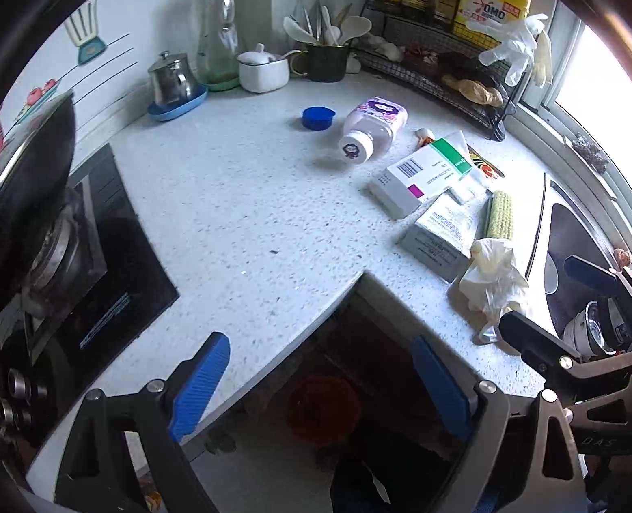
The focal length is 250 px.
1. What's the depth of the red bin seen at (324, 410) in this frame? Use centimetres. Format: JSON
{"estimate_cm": 69.9}
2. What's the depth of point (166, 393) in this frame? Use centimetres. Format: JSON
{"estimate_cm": 6.4}
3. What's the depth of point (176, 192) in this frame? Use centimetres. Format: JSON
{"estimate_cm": 25.3}
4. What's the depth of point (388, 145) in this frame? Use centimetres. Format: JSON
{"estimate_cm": 26.1}
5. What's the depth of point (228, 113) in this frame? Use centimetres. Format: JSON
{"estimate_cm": 34.0}
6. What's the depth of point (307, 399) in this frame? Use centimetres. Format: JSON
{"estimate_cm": 71.3}
